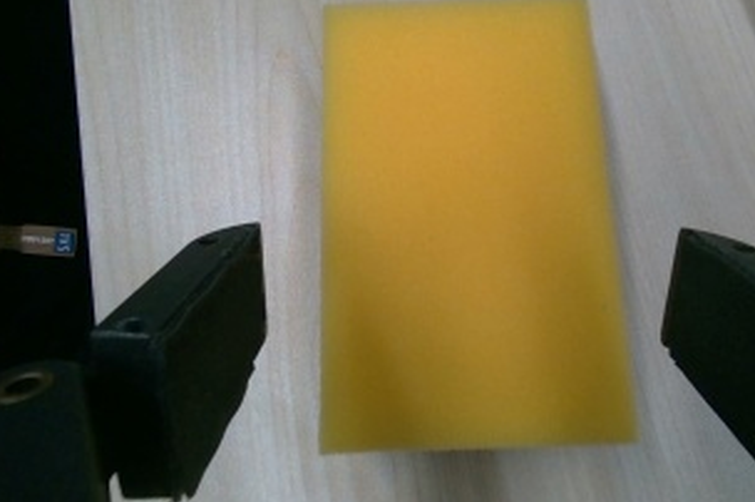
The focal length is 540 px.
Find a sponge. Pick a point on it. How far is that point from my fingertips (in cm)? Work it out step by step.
Where the fingertips would meet: at (454, 244), depth ≈ 11.2 cm
Sponge: at (475, 344), depth ≈ 12.0 cm
Forward = object depth − fingertip depth = 12.0 − 11.2 = 0.8 cm
Right of the fingertips ≈ 0.5 cm
Down from the fingertips ≈ 2.3 cm
Straight-line distance = √(forward² + right² + down²) = √(0.8² + 0.5² + 2.3²) = 2.5 cm
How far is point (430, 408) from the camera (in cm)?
11.8
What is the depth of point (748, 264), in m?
0.073
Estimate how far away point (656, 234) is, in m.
0.157
